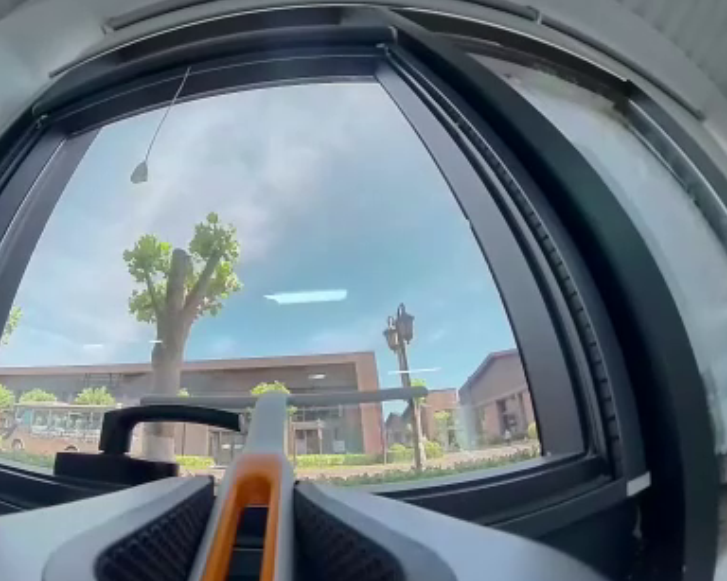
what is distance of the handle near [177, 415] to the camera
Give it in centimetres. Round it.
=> 17 cm
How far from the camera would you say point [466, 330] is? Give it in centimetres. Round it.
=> 32 cm
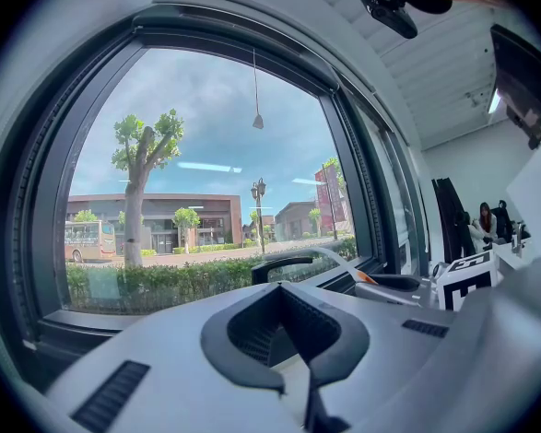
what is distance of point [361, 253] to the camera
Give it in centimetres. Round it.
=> 42 cm
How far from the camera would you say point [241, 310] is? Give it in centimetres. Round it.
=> 7 cm
